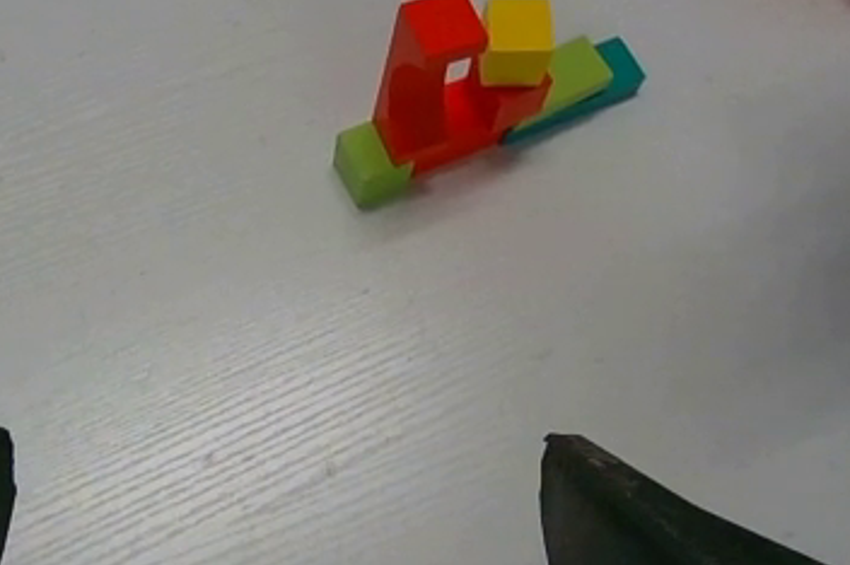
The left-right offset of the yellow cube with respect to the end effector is 0.087 m to the right.
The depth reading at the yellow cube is 0.366 m.
